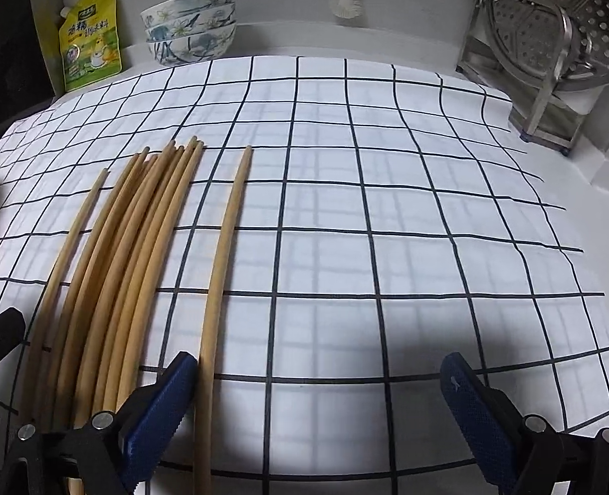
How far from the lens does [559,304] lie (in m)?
0.131

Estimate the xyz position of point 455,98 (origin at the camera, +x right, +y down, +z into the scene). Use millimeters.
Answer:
(147, -153, 254)

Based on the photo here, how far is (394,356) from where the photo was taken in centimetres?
11.8

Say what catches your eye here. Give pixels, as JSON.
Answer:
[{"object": "steamer plate", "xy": [582, 22]}]

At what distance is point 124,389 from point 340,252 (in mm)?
118

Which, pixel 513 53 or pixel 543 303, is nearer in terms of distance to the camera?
pixel 543 303

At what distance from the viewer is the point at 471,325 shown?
0.125m

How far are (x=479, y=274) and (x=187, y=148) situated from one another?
20.3 cm

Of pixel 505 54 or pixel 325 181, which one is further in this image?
pixel 505 54

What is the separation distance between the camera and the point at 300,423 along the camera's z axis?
10.1 centimetres

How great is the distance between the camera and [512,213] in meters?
0.173

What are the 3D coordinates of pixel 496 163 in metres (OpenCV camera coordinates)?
(0.154, -0.072, 0.208)

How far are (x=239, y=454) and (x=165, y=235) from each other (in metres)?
0.113

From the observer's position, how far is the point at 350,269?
14.5cm

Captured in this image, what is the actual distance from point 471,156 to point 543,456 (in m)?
0.221

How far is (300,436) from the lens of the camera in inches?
3.83

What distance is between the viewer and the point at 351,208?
0.559 feet

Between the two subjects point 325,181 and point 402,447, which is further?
point 325,181
